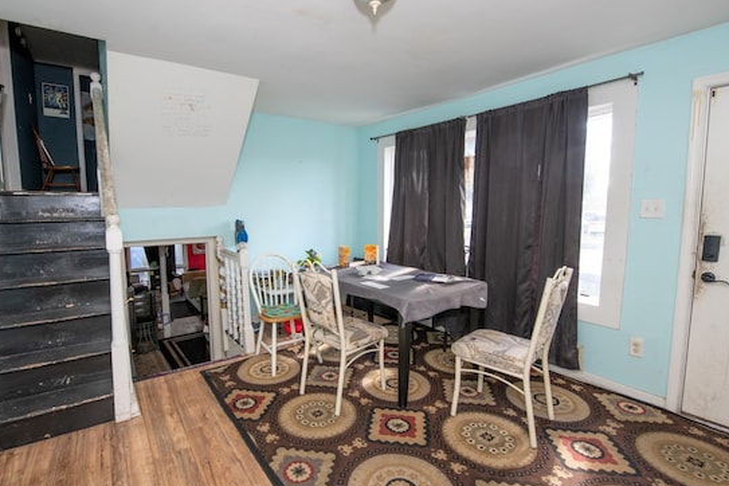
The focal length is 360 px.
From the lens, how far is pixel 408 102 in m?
3.74

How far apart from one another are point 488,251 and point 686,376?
153 centimetres

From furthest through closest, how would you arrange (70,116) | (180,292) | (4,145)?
1. (180,292)
2. (70,116)
3. (4,145)

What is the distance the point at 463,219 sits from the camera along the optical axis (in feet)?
11.7

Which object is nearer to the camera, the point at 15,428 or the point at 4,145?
the point at 15,428

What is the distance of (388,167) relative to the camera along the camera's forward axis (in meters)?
4.50

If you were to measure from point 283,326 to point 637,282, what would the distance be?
125 inches

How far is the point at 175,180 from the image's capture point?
11.0 ft

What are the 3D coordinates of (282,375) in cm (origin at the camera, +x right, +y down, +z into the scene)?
(-68, 109, 288)

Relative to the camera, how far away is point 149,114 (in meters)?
2.81

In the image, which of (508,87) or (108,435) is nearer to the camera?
(108,435)

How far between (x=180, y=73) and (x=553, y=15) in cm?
253

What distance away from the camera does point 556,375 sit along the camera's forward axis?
2.95 m

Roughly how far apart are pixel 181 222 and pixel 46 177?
64.6 inches

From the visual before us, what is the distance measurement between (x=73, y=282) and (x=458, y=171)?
3.33 m

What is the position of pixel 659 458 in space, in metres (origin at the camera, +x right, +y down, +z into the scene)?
(1.61, 1.18, 2.02)

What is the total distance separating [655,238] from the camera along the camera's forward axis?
2.52 meters

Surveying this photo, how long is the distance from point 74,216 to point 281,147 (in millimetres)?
2167

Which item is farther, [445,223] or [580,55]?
[445,223]

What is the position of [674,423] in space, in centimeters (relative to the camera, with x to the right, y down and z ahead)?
(195, 114, 235)

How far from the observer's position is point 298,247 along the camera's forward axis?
4.45 m

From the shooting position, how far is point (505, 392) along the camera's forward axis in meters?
2.66

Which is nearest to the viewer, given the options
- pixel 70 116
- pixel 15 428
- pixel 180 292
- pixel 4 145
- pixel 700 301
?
pixel 15 428
